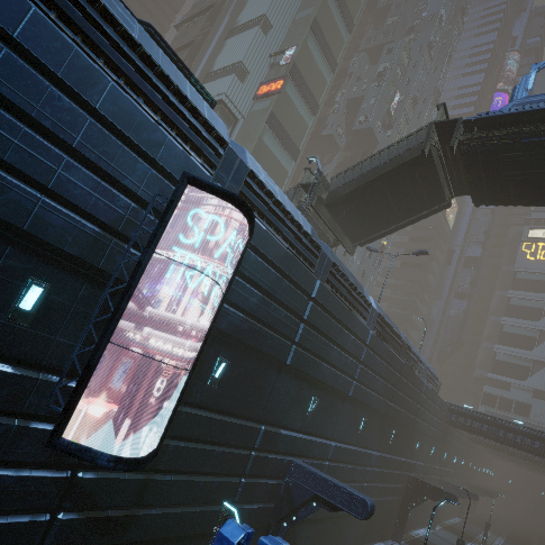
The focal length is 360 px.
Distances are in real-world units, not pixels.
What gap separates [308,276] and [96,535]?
392 inches

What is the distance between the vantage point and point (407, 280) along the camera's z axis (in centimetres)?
6791

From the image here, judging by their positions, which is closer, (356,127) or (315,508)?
(315,508)

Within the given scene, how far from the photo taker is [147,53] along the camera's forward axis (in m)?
8.89

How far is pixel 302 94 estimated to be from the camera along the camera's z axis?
3856cm

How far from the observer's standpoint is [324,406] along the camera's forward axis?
16044mm

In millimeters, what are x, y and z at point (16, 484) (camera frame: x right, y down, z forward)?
(-5102, 4262, 7001)

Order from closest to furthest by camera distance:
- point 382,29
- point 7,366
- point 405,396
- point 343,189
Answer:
point 7,366, point 343,189, point 405,396, point 382,29

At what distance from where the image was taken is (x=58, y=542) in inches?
301

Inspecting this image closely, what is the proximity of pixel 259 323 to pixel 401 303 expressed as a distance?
59.4 metres

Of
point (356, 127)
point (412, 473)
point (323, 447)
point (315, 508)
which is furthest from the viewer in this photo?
point (356, 127)

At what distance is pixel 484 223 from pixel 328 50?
55001mm

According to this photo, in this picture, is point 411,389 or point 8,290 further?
point 411,389

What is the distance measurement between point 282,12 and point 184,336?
134 feet

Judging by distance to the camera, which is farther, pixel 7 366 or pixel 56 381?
pixel 56 381

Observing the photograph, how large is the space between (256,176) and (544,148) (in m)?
12.2

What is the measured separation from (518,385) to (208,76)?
70468 millimetres

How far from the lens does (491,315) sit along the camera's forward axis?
74453 mm

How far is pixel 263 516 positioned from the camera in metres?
13.1

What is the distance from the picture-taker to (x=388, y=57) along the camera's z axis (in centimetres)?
5218

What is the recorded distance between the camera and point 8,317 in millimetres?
6964

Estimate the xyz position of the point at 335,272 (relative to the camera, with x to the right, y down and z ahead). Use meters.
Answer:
(2.85, 0.07, 16.06)

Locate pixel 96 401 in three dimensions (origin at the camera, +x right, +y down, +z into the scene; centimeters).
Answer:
(-399, 296, 807)
